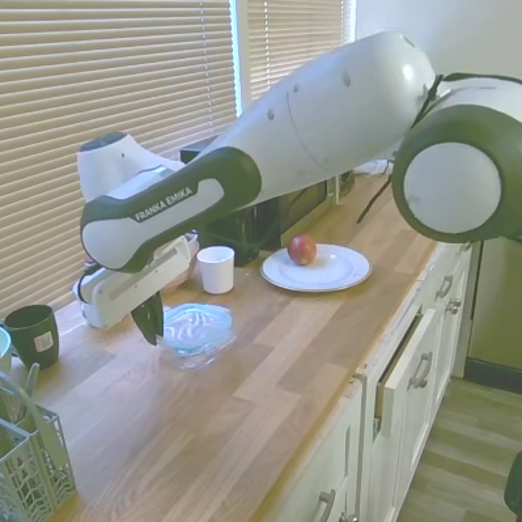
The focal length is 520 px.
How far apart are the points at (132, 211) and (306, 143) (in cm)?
20.3
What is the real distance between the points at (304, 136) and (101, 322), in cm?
42.3
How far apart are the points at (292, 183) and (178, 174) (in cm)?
11.5
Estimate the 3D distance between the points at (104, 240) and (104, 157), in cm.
13.2
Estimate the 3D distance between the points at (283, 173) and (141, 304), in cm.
39.7
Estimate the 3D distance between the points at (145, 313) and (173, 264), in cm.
8.9
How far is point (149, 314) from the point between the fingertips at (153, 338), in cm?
6.0
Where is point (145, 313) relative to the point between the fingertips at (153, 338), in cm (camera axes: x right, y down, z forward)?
-0.4, -4.5, -5.0
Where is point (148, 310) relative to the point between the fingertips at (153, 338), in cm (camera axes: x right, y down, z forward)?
0.0, -5.0, -4.7
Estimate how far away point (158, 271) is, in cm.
81.3
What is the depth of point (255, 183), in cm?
50.0
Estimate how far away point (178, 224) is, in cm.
54.5
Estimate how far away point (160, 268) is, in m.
0.814
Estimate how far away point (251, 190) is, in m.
0.502
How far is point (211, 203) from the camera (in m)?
0.519
